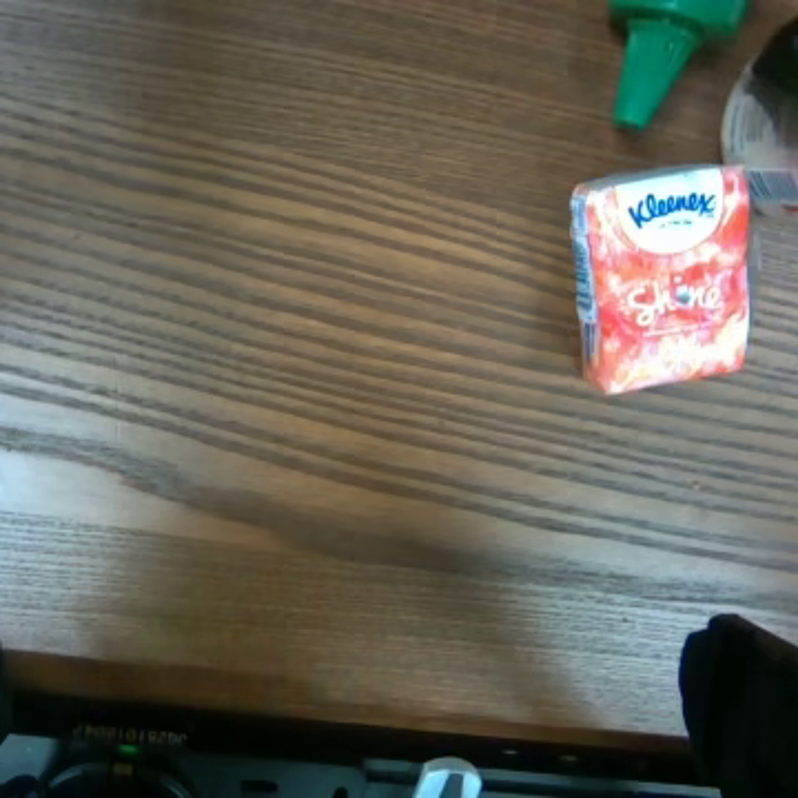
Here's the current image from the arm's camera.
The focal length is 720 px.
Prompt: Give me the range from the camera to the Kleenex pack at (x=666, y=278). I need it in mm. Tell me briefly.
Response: The camera is 243 mm from the Kleenex pack at (x=666, y=278).

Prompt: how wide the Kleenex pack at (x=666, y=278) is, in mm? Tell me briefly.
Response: That'd be about 57 mm.

